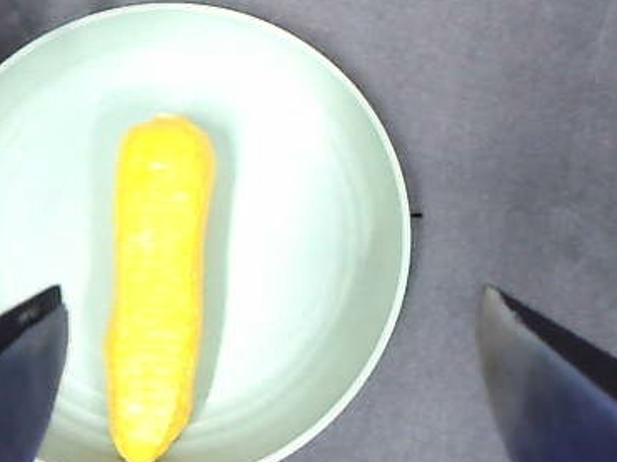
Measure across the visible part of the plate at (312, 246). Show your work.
Actual size ≈ 19.7 cm
Edge pixels: (0, 67), (329, 421)
Size in the image = √((329 - 0)² + (421 - 67)²) = 483 px
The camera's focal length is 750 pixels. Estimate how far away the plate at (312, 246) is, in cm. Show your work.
Depth = focal length · actual size / size in the image = 750 · 19.7 / 483 = 30.6 cm
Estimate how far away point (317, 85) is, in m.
0.33
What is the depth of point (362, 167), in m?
0.33
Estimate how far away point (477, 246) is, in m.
0.33
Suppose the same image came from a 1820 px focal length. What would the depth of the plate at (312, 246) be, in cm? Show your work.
Depth = focal length · actual size / size in the image = 1820 · 19.7 / 483 = 74.2 cm
